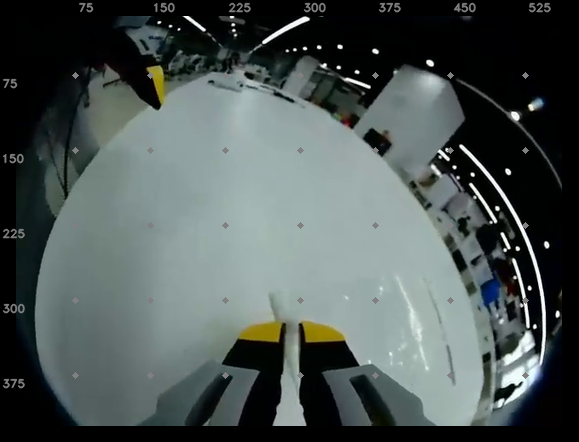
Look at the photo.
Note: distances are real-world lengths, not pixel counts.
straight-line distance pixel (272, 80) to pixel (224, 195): 537.5 centimetres
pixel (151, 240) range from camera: 11.2 centimetres
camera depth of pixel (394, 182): 71.7 centimetres
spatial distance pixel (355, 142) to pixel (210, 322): 100.0 centimetres
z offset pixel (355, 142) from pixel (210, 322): 73.4 centimetres
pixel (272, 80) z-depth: 361.4 centimetres
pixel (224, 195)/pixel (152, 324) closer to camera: pixel (152, 324)
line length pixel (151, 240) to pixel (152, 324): 6.6 centimetres
